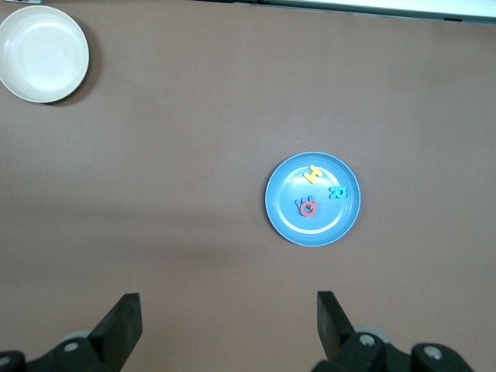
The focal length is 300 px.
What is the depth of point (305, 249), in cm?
64.9
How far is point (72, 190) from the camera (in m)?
0.649
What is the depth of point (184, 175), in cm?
64.7
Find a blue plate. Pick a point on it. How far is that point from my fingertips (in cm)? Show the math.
Where the fingertips would meet: pixel (229, 296), depth ~ 16.4 cm
Blue plate: pixel (312, 193), depth ~ 64.0 cm
Ahead = object depth - fingertip depth = 64.0 - 16.4 = 47.6 cm
Right of the fingertips ~ 14.5 cm
Down from the fingertips ~ -4.7 cm
Straight-line distance = sqrt(ahead**2 + right**2 + down**2) = sqrt(47.6**2 + 14.5**2 + (-4.7)**2) = 50.0 cm
